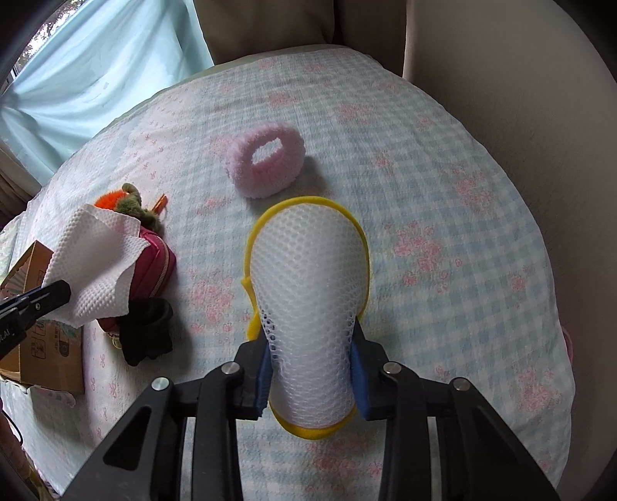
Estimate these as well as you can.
More than 20 centimetres between the camera and the spot at pixel 324,353?

no

Quick one: depth of the spot at pixel 183,160 in cm? A rough figure will do.

approx. 26 centimetres

Tell me the distance between the camera and the spot at pixel 268,386. (Unit: cm) A rough figure will do.

approx. 8 centimetres

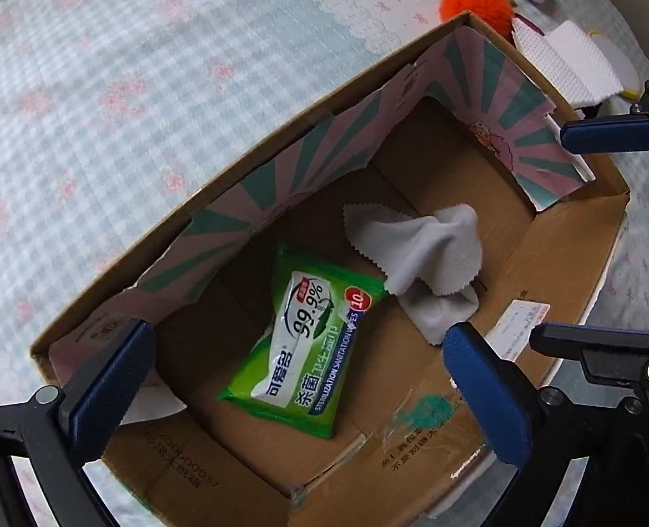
More than 60 centimetres between the camera and the spot at pixel 172,137?

no

Quick one: depth of the spot at pixel 240,230 in cm? A rough figure will do.

approx. 19 centimetres

Tell me the distance between the camera and the spot at pixel 460,378. (Unit: cm) A rough figure will do.

approx. 10 centimetres

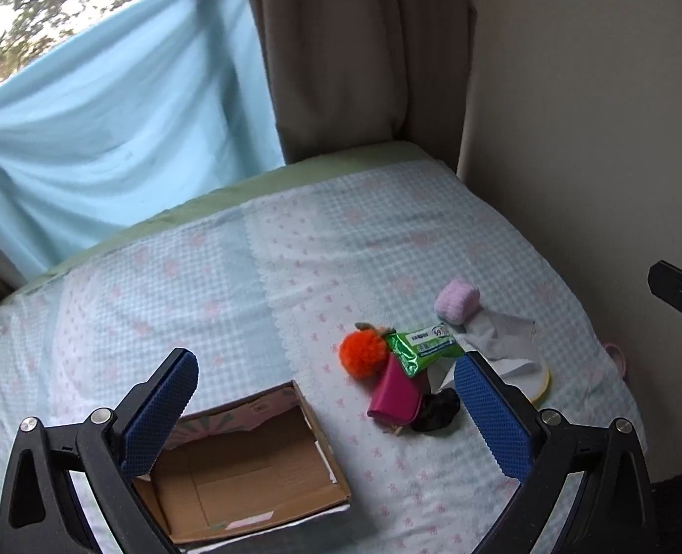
More than 100 centimetres between the camera and the spot at pixel 318,223?

no

Quick one: depth of the spot at pixel 404,262 in cm? A rough figure will do.

approx. 58 centimetres

Tell me the distance between the camera and the spot at pixel 440,431. (Unit: cm) A rough figure will do.

approx. 39 centimetres

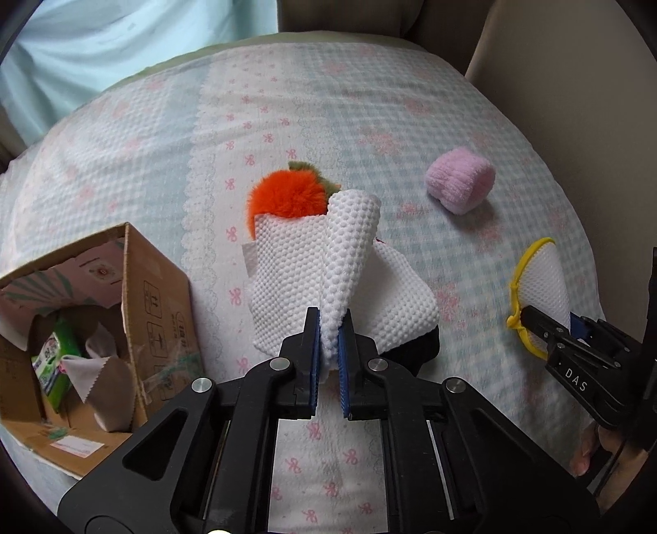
More than 10 centimetres between the camera and the spot at pixel 289,378?

no

Quick one: depth of the spot at pixel 537,329 in cm? A rough figure will do.

approx. 15 centimetres

Tell me the distance between the camera and the spot at pixel 173,294. (Unit: cm) A rough figure will do.

approx. 17 centimetres

